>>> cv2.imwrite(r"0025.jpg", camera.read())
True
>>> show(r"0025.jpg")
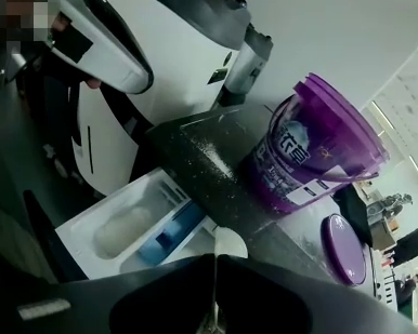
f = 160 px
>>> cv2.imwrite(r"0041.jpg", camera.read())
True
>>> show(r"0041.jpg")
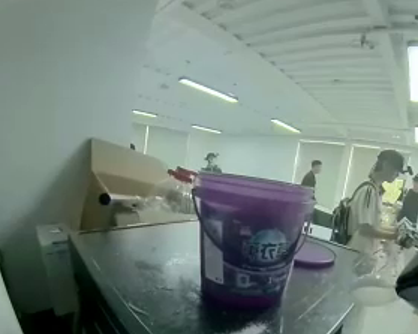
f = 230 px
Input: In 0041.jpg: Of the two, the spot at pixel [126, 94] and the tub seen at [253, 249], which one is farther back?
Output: The spot at pixel [126, 94] is more distant.
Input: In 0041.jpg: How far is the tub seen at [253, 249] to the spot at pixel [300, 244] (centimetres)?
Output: ~8.3 centimeters
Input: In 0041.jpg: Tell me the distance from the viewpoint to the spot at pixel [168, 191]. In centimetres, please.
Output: 98.9 centimeters, roughly.
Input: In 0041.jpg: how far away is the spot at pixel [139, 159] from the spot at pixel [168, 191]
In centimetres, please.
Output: That's roughly 62.2 centimeters.
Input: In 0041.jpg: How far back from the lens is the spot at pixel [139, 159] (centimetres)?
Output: Close to 152.9 centimeters.
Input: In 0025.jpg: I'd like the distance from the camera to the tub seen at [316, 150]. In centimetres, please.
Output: The camera is 16.4 centimeters from the tub seen at [316, 150].
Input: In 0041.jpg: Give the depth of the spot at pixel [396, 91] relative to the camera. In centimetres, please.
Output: Its depth is about 227.0 centimeters.
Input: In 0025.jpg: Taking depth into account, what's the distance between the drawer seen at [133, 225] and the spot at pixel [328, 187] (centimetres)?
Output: Around 26.8 centimeters.
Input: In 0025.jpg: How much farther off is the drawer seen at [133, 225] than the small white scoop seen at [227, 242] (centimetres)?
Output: Roughly 8.7 centimeters.
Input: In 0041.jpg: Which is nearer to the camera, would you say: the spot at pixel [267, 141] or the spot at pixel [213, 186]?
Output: The spot at pixel [213, 186] is nearer the lens.
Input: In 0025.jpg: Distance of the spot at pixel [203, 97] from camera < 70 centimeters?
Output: yes
